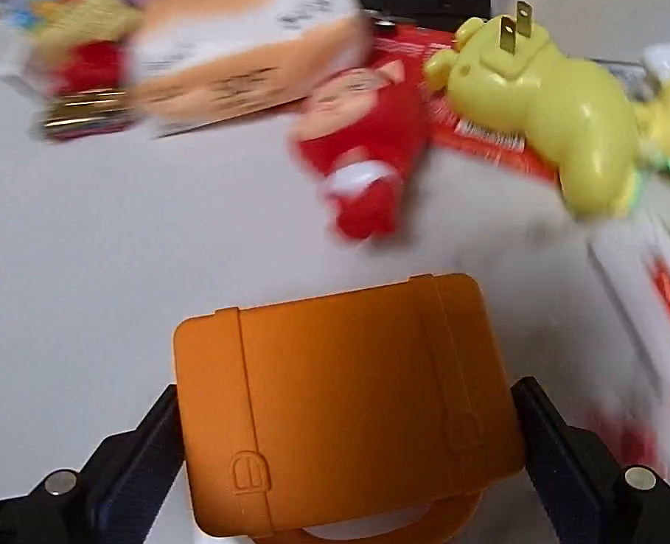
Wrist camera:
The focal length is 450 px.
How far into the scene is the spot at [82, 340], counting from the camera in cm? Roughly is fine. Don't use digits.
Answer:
seventeen centimetres
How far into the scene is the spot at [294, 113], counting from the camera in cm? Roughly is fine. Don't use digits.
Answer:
twenty-one centimetres
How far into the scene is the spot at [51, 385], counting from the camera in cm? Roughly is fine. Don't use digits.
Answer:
sixteen centimetres
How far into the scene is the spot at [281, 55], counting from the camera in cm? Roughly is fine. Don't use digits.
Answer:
eighteen centimetres
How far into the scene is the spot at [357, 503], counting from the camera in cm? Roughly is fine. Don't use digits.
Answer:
nine centimetres
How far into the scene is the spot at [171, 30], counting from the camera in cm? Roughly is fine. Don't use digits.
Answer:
eighteen centimetres
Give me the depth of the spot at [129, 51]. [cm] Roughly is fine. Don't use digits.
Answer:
nineteen centimetres
